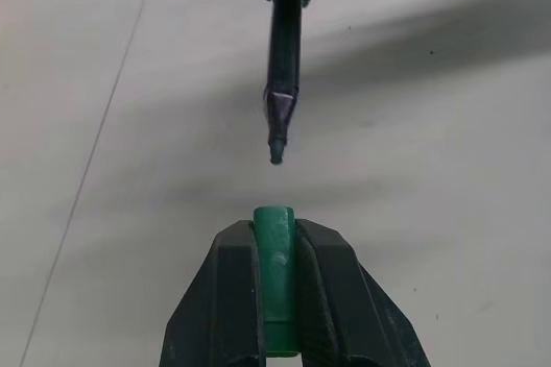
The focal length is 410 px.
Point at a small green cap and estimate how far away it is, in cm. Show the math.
Location: (273, 263)
Edge pixels: (273, 206), (277, 356)
Size in pixels = √((277 − 273)² + (356 − 206)²) = 150 px
True size ≈ 3.2 cm
Distance = focal length × true size ÷ size in pixels = 410 × 3.2 ÷ 150 = 8.7 cm
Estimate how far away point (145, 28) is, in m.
0.39
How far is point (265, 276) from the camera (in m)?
0.09
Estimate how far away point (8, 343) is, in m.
0.23
